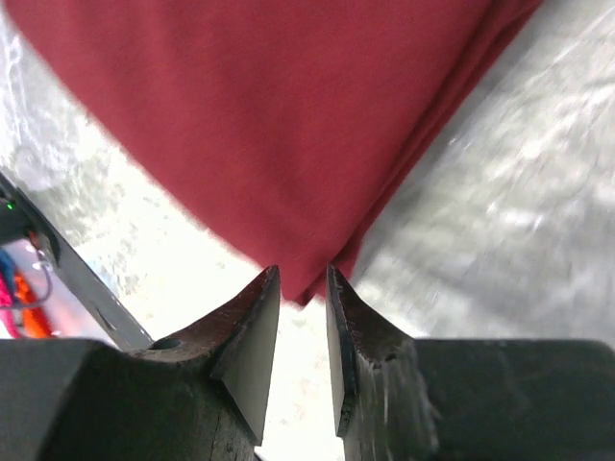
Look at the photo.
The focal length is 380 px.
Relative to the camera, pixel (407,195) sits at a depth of fourteen centimetres.
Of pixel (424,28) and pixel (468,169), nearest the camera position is pixel (424,28).
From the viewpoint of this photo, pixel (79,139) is thirty-three centimetres away.
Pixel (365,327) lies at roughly nine centimetres from the camera.
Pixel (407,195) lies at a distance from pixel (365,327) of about seven centimetres.
